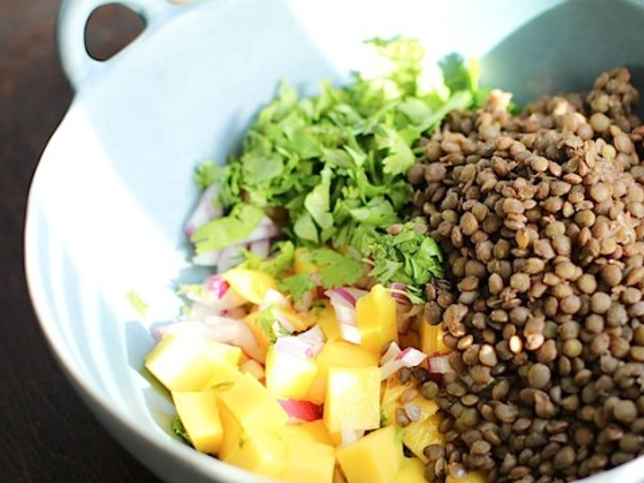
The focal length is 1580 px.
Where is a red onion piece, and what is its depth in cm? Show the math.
Location: (205, 209)
Endpoints: (187, 236), (221, 184)
Span in the image = √((221 - 187)² + (236 - 184)²) = 62 px
Actual span ≈ 1.7 cm
Depth = focal length · actual span / span in the image = 1580 · 1.7 / 62 = 43.3 cm
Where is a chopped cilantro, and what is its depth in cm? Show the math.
Location: (343, 167)
Endpoints: (198, 250), (472, 62)
Span in the image = √((472 - 198)² + (250 - 62)²) = 332 px
Actual span ≈ 9.3 cm
Depth = focal length · actual span / span in the image = 1580 · 9.3 / 332 = 44.3 cm
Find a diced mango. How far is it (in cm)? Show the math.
Location: (188, 359)
Endpoints: (145, 365), (242, 354)
Span in the image = √((242 - 145)² + (365 - 354)²) = 98 px
Actual span ≈ 2.5 cm
Depth = focal length · actual span / span in the image = 1580 · 2.5 / 98 = 40.3 cm
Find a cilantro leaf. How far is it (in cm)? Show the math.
Location: (404, 256)
Endpoints: (362, 248), (441, 260)
Span in the image = √((441 - 362)² + (260 - 248)²) = 80 px
Actual span ≈ 2.1 cm
Depth = focal length · actual span / span in the image = 1580 · 2.1 / 80 = 41.5 cm
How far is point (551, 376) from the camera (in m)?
0.39
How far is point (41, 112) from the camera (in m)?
0.50
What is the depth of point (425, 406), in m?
0.40
